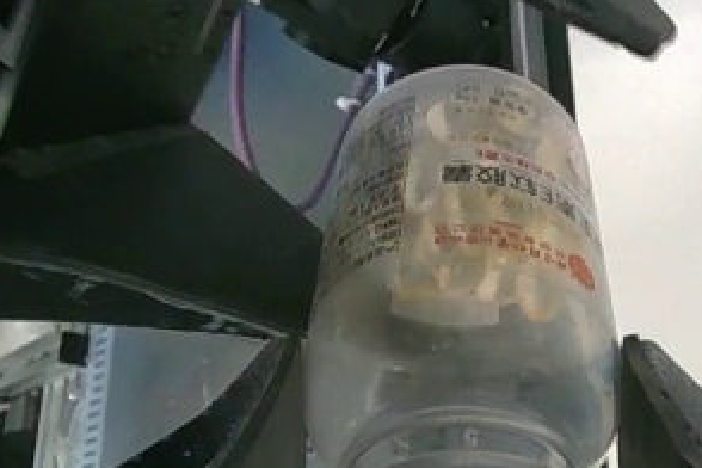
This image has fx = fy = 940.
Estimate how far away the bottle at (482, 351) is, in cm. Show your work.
Real size ≈ 4.5 cm
Opposite edges: (306, 351), (617, 351)
Apparent size = 617 - 306 = 311 px
Distance from the camera = focal length · real size / apparent size = 940 · 4.5 / 311 = 13.6 cm
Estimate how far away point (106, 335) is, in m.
0.822
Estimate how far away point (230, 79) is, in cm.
75.6
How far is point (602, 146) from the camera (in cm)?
50.4
